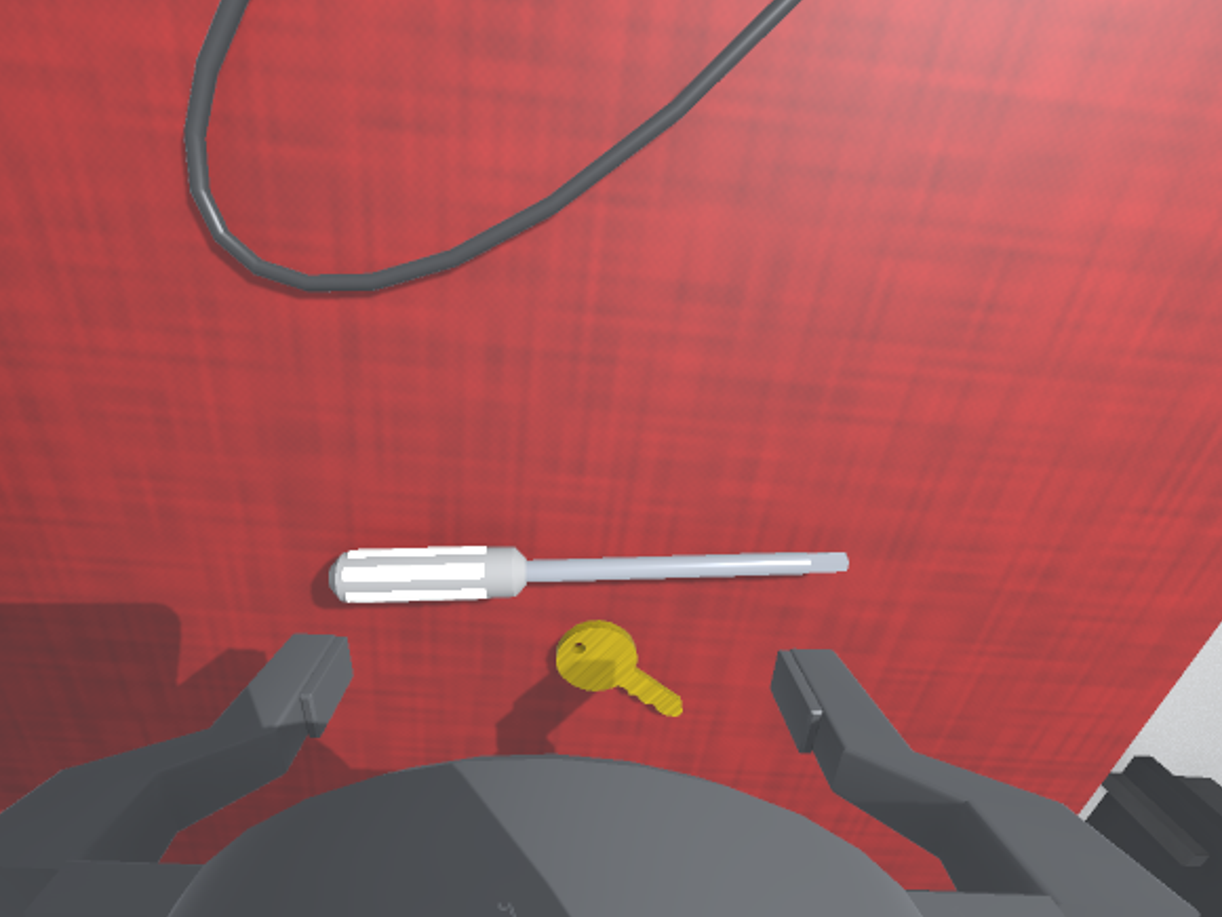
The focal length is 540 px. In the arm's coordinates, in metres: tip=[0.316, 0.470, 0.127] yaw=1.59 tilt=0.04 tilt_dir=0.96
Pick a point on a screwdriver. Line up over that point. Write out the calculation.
Screwdriver: pixel (513, 572)
Where the gripper would land: (559, 563)
Error right in the image ≈ -0.012 m
Error up in the image ≈ 0.000 m
Image right, in the arm's axes = (cos(yaw), sin(yaw)) = (cos(1.59), sin(1.59)) = (-0.019, 1.000)
Image up, in the arm's axes = (-sin(yaw), cos(yaw)) = (-1.000, -0.019)
Move = error right × image right + error up × image up = -0.012 × (-0.019, 1.000) + 0.000 × (-1.000, -0.019) = (0.000, -0.012) m
Goal = tip + move = (0.316, 0.470) + (0.000, -0.012) = (0.316, 0.458) m
Length of the move = √(0.000² + (-0.012)²) = 0.012 m
Lined up before moving (within 0.02 m)? 0.012 < 0.02, so yes
